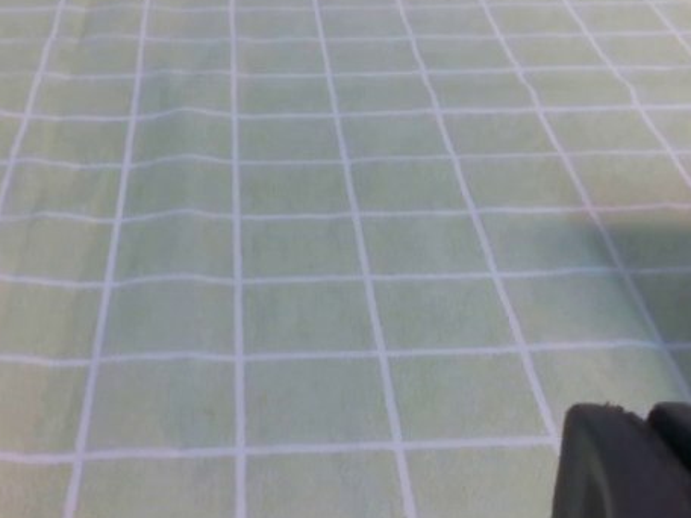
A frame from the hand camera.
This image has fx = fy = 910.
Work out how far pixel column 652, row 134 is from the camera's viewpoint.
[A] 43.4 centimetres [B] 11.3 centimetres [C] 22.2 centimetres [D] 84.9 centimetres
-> A
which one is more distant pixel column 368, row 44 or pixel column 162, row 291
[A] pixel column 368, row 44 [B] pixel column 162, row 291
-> A
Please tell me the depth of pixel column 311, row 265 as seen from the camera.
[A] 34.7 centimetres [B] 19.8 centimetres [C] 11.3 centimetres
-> A
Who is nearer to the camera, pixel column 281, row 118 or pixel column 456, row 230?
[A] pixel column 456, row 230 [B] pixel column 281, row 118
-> A
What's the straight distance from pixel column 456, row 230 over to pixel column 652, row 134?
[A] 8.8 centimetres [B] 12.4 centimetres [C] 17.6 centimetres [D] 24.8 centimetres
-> B
